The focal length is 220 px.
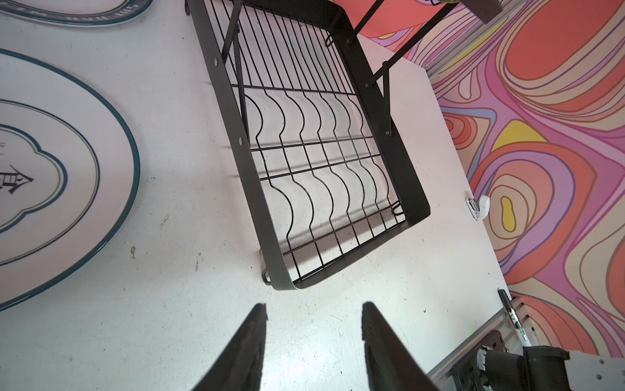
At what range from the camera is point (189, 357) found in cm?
20.3

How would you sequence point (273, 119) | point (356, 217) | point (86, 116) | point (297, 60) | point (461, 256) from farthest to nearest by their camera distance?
point (461, 256) → point (297, 60) → point (356, 217) → point (273, 119) → point (86, 116)

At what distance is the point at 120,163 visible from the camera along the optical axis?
22.0 cm

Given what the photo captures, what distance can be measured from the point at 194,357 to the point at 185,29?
1.241ft

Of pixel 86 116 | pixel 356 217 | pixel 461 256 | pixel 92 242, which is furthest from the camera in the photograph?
pixel 461 256

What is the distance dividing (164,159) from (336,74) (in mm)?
333

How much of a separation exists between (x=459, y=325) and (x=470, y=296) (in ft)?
0.268

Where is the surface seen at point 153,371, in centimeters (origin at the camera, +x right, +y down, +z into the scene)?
(-13.9, 14.5, 18.8)

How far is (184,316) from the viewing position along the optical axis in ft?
0.689

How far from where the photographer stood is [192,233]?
235mm

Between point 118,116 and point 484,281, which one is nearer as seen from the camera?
point 118,116

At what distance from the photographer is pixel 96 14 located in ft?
0.796

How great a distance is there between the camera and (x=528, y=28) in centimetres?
59.4

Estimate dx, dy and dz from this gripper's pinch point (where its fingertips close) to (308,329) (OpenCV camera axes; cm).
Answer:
(-0.7, 10.8, 17.5)

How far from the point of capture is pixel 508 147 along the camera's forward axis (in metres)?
0.628

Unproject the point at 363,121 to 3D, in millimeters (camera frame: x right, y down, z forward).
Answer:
(95, -128, 426)

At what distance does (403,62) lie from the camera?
2.233 feet

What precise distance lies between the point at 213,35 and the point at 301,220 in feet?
0.740

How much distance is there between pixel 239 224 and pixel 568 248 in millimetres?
766

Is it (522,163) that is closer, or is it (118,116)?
(118,116)

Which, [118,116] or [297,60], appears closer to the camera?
[118,116]

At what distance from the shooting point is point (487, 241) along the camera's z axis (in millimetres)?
602

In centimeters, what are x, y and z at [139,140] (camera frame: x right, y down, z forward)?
(-19.0, -5.2, 23.6)

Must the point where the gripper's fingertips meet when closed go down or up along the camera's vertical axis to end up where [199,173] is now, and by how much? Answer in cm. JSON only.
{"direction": "up", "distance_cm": 7.2}

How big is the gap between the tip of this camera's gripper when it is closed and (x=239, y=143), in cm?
18.8

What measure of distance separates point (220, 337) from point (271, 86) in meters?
0.301

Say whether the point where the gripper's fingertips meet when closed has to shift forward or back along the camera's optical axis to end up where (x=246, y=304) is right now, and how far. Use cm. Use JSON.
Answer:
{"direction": "forward", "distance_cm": 14.7}
